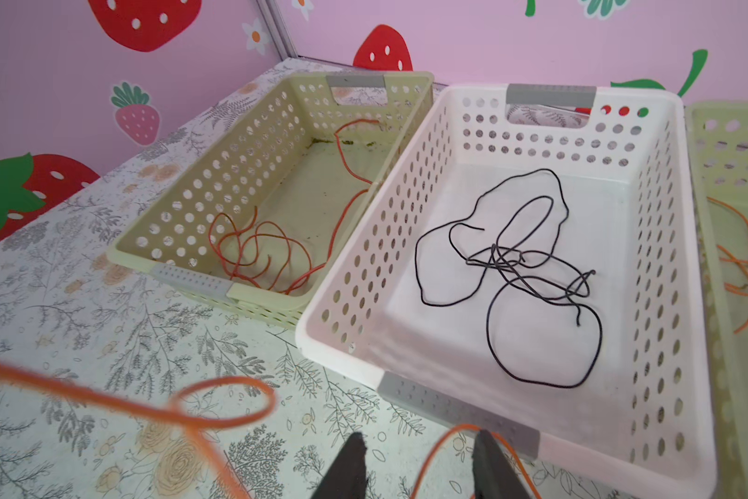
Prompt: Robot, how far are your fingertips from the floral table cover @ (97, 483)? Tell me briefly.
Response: Approximately 30.4 centimetres.

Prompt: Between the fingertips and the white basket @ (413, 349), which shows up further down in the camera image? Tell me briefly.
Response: The fingertips are further down in the camera image.

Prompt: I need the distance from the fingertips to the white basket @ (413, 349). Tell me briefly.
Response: 16.3 centimetres.

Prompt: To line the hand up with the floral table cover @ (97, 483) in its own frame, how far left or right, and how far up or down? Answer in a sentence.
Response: It's 24.5 centimetres left and 15.7 centimetres down in the gripper's frame.

